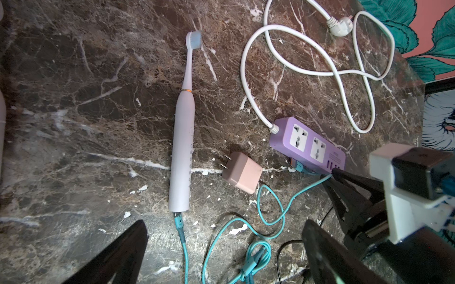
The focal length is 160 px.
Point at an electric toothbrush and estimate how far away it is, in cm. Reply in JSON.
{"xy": [184, 125], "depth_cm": 19.2}
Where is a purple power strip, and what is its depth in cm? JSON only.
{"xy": [296, 140], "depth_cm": 25.4}
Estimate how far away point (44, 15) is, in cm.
16.1
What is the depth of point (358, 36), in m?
0.410
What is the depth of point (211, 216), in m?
0.221
